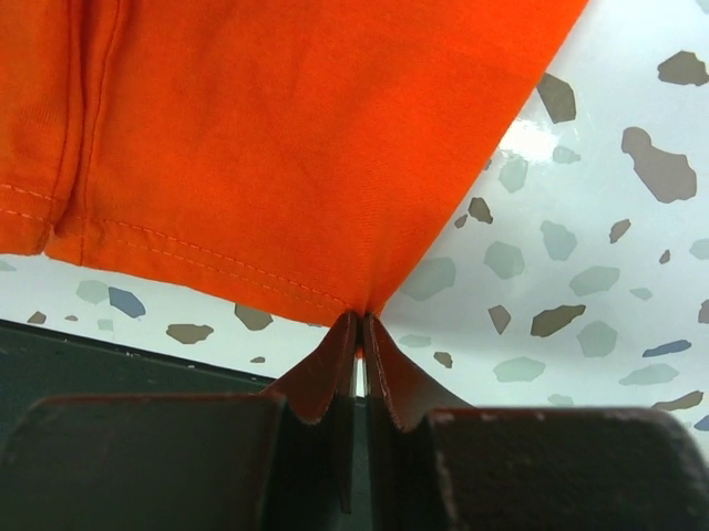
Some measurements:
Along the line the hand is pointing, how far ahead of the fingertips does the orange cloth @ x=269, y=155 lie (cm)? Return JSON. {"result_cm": 2.6}
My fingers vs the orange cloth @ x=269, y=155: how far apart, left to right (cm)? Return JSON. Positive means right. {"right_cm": -2.6}
